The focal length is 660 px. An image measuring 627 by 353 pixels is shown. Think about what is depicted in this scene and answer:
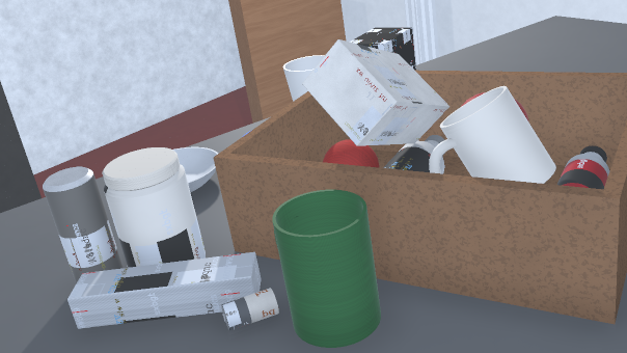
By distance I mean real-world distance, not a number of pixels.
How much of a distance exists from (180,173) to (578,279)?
0.399 m

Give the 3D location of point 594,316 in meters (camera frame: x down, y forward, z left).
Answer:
(0.119, 0.572, -0.239)

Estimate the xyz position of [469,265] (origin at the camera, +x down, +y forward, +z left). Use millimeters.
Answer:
(81, 612, -143)

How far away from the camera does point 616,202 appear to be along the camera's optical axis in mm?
518

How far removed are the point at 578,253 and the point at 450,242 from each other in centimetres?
11.1

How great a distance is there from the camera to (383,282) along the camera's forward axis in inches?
26.28

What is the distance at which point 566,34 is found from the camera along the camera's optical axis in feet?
4.386

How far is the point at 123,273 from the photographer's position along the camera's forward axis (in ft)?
2.245

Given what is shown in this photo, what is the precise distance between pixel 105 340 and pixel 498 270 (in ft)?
1.251

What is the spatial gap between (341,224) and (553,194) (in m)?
0.191

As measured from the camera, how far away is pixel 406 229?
0.630 m

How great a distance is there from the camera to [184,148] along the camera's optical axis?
997 mm

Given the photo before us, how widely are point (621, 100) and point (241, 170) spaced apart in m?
0.439

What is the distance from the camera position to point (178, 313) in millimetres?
663

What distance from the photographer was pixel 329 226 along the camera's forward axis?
63.0cm

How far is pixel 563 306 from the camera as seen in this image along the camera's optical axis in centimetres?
58.3

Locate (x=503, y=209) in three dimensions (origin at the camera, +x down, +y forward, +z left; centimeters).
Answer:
(2.8, 56.8, -16.2)
